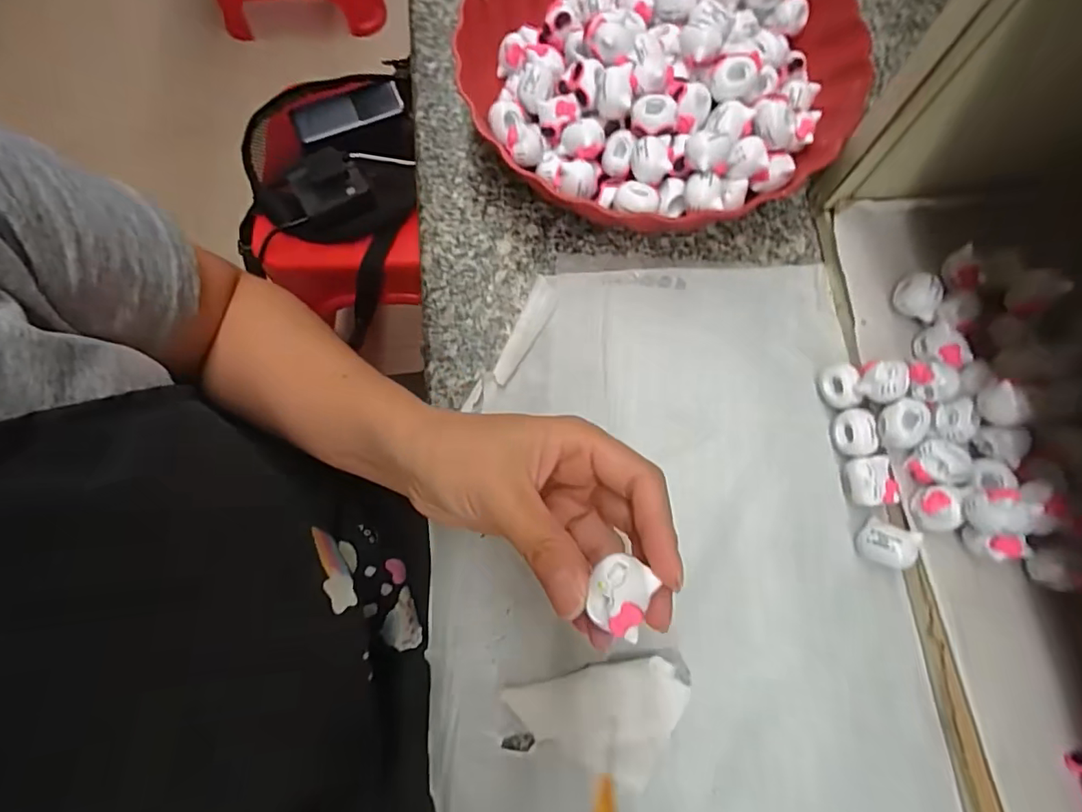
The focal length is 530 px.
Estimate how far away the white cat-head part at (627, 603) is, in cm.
17.4
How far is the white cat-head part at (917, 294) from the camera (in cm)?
28.4
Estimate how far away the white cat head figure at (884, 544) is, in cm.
26.5
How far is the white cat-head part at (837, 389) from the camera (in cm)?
28.9
